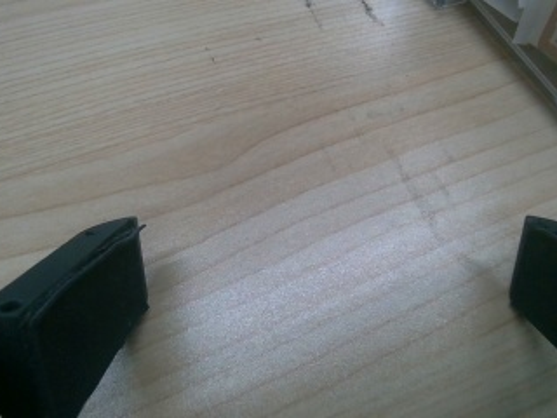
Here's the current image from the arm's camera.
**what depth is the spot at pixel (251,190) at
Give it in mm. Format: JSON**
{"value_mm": 117}

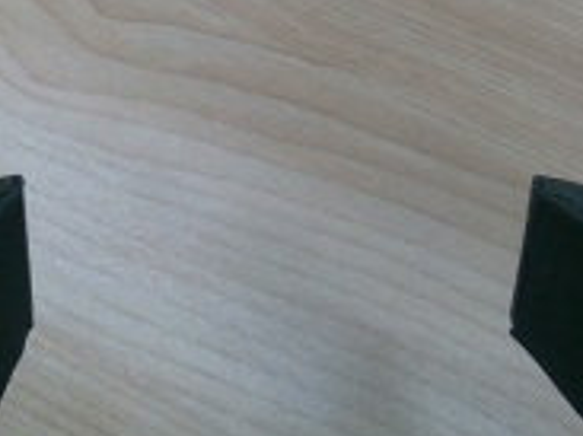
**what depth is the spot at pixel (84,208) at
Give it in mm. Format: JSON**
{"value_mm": 153}

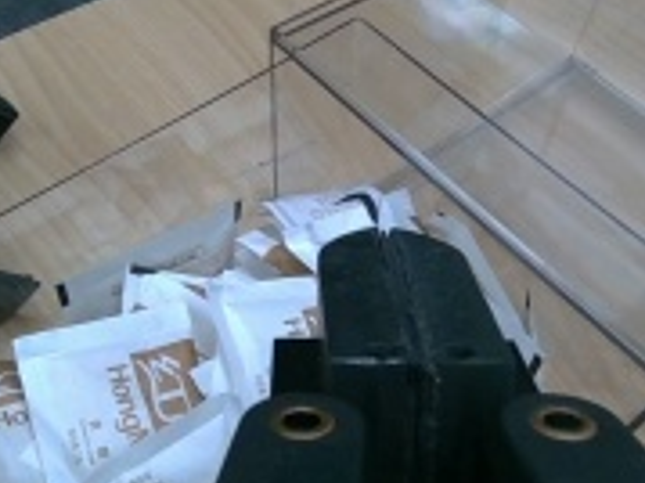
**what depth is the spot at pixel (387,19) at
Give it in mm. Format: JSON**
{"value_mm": 266}

